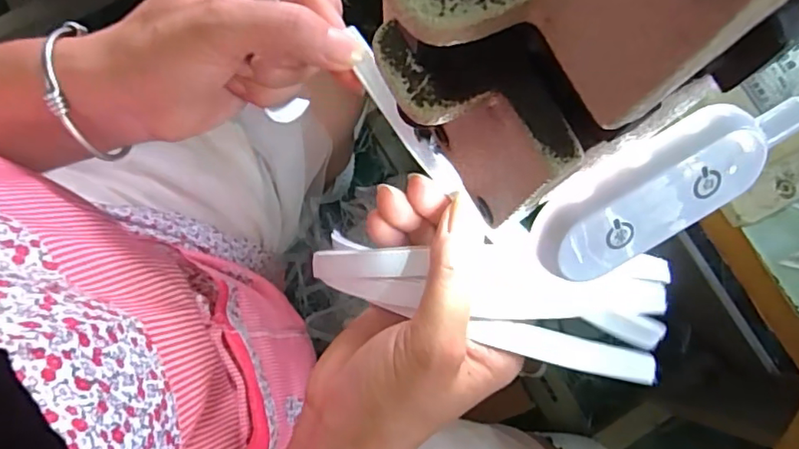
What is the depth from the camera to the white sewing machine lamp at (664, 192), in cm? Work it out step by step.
Edges: (538, 259), (759, 127)
True size across the view ≈ 8.2 cm
Size in the image = √((759 - 538)² + (259 - 127)²) = 257 px
Focal length ≈ 560 px
Distance from the camera = focal length × true size / size in the image = 560 × 8.2 / 257 = 17.9 cm
